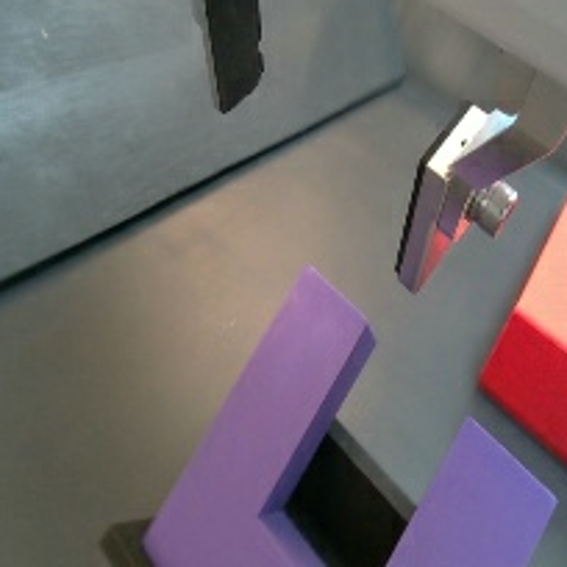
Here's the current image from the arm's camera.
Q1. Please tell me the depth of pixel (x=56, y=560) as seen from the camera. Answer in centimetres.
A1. 18.5

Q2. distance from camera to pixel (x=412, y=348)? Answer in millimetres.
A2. 285

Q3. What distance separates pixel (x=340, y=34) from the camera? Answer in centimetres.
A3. 46.7

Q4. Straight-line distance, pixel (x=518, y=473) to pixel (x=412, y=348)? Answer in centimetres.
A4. 15.5

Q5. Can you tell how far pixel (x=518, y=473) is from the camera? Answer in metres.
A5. 0.131

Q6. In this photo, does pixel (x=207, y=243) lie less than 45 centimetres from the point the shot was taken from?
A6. yes

